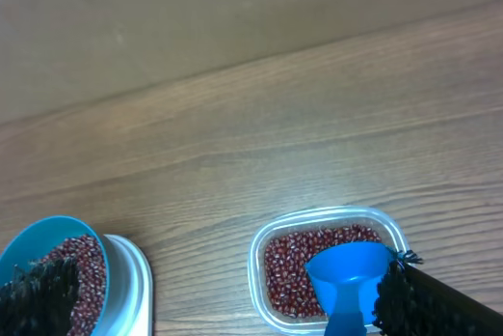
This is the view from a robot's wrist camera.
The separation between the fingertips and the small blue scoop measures 23.4 cm.
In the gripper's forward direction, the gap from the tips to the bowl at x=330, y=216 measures 20.6 cm.
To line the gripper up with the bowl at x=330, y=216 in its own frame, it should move 10.2 cm to the right and 12.1 cm down.
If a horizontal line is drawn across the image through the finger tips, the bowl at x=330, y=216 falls above it.
